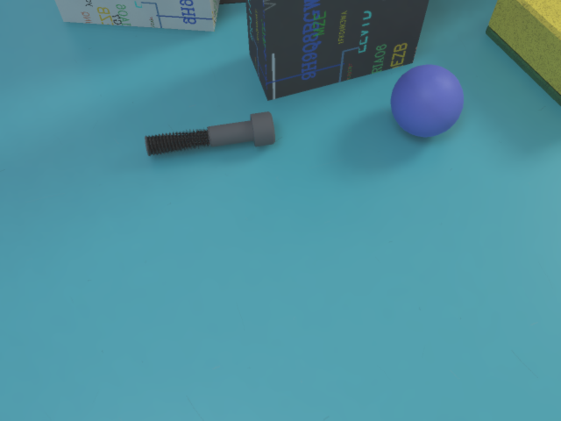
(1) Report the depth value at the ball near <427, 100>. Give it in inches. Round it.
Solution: Close to 13 in.
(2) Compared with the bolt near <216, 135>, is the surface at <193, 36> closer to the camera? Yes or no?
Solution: No
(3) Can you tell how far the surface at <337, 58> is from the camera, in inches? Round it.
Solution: The depth is 15 in.
